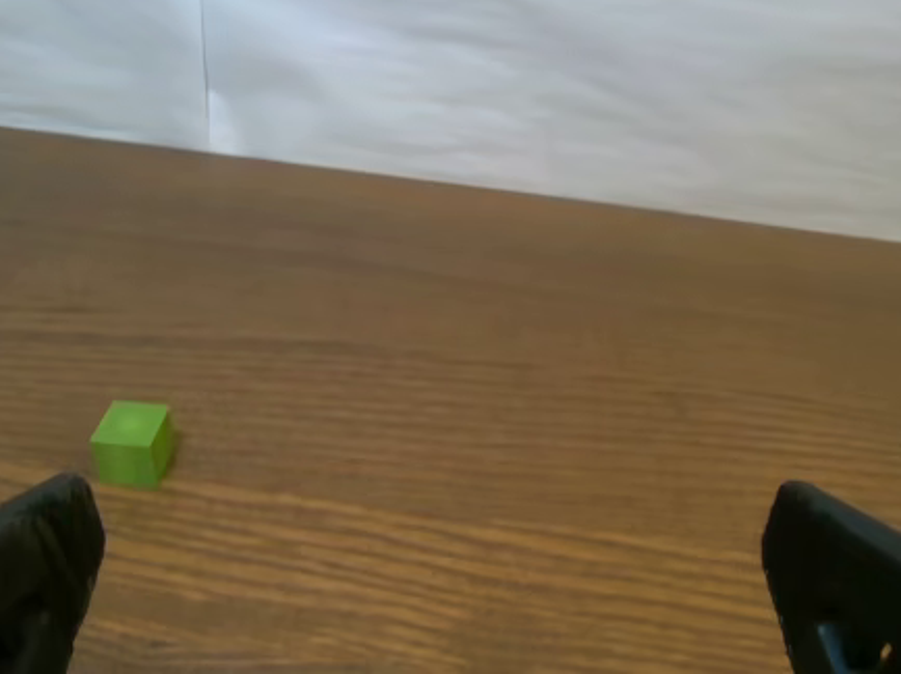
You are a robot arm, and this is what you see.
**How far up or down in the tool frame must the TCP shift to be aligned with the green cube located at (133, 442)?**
Down: 5 in

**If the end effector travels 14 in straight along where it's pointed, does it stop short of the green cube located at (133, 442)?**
Nope

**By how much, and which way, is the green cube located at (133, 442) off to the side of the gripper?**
Left: 5 in

